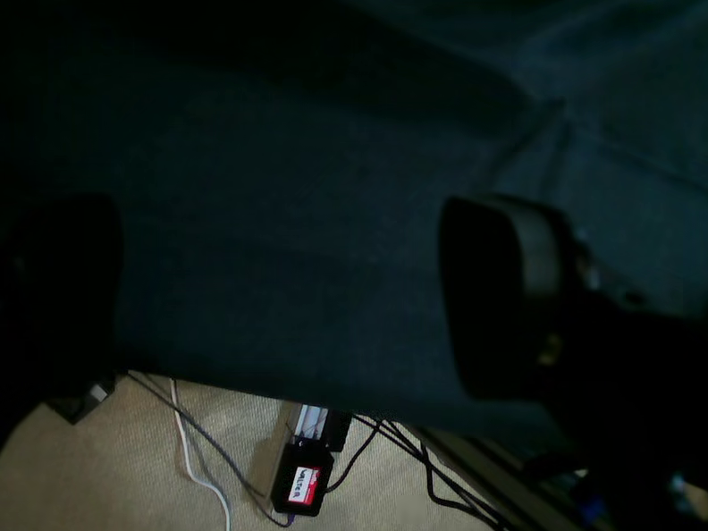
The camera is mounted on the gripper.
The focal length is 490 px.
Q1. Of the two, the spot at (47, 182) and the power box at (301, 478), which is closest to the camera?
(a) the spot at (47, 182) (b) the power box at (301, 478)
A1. a

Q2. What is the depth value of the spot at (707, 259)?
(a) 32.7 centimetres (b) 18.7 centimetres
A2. a

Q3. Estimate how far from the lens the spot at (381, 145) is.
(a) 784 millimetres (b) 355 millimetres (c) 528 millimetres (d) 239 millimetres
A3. d

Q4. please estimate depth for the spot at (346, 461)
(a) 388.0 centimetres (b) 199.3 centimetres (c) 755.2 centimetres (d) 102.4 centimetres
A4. d

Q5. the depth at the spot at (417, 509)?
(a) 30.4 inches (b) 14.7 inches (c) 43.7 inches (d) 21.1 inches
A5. c

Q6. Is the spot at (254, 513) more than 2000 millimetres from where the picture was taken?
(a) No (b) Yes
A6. a

